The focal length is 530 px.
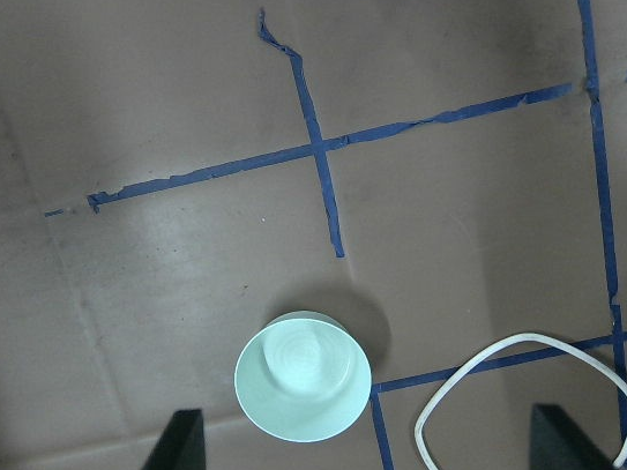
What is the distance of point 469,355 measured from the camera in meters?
0.505

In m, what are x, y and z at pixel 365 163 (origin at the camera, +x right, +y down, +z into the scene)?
(0.045, -0.062, 0.458)

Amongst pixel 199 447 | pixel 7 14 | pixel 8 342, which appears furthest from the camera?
pixel 8 342

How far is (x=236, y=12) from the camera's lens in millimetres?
428

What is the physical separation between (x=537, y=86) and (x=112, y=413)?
495 mm

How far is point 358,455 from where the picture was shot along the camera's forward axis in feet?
1.763

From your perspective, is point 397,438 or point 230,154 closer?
point 230,154

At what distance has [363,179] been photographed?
462 mm

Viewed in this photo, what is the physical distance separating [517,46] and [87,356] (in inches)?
18.70

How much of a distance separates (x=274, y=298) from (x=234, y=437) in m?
0.153

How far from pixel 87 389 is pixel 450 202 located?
15.24 inches

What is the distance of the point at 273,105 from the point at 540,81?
22.5 cm

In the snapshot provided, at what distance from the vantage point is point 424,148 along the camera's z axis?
1.486 feet

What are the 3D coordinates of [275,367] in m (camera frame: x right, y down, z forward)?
(-0.036, 0.125, 0.508)

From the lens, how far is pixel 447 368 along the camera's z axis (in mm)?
509

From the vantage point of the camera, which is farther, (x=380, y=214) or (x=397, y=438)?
(x=397, y=438)

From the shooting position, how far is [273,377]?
20.03 inches

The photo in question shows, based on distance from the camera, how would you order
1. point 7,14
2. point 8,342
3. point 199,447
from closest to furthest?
point 199,447 → point 7,14 → point 8,342

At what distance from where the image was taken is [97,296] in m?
0.498

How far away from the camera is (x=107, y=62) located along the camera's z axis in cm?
44.1

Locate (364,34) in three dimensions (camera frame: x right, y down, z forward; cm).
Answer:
(4.1, -16.4, 43.0)

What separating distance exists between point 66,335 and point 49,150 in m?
0.173
